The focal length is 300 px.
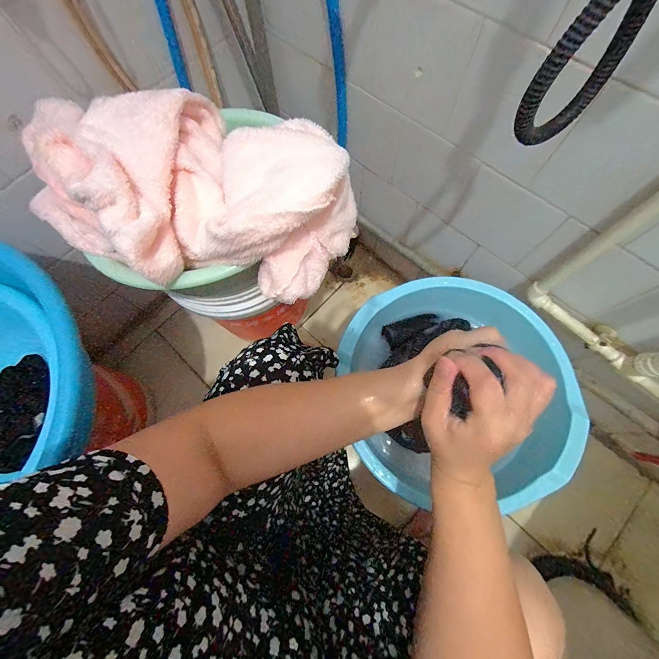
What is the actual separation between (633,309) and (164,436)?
647 millimetres

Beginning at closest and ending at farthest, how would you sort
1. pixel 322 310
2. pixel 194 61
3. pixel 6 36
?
pixel 6 36
pixel 194 61
pixel 322 310

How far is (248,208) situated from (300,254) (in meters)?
0.09

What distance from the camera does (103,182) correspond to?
11.86 inches

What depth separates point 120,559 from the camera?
18.0 cm

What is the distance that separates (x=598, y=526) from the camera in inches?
27.67

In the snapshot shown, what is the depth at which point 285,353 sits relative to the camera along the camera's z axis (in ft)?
1.19

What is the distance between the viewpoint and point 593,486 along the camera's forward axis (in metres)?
0.73

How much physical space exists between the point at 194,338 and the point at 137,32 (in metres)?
0.72

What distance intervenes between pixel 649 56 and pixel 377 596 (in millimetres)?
613

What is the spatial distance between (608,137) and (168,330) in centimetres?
100.8

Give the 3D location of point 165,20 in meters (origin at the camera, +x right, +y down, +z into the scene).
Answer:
(-0.259, -0.489, 0.478)

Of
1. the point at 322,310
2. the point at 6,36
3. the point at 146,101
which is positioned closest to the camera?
the point at 146,101

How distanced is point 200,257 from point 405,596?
442mm

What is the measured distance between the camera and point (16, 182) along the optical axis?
1.583 feet

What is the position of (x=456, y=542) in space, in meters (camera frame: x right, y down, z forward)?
(0.109, 0.182, 0.258)

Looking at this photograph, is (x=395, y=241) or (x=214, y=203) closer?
(x=214, y=203)

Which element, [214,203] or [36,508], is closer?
[36,508]

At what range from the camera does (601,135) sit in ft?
1.13

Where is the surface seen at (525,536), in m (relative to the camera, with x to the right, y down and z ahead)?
(0.459, 0.486, 0.707)

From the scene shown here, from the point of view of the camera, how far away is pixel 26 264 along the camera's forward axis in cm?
50.8

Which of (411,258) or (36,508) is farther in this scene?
(411,258)

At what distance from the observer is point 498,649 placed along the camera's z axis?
227 mm
